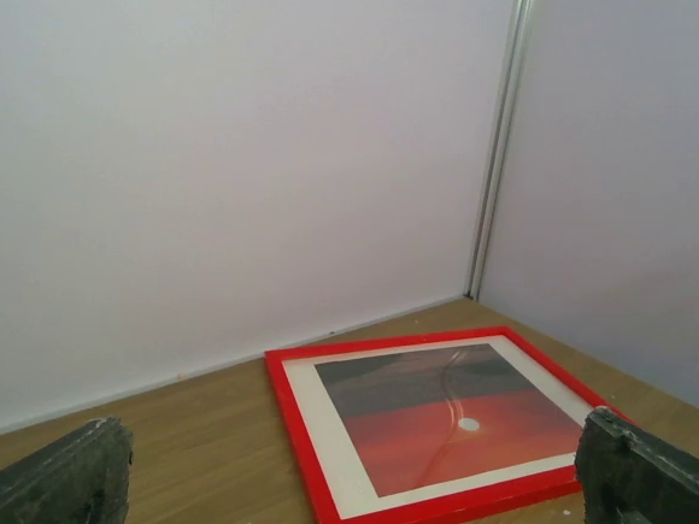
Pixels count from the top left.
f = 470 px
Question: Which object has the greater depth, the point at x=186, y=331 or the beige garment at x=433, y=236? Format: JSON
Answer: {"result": null}

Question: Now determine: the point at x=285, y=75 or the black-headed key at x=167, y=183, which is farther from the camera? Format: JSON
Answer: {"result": null}

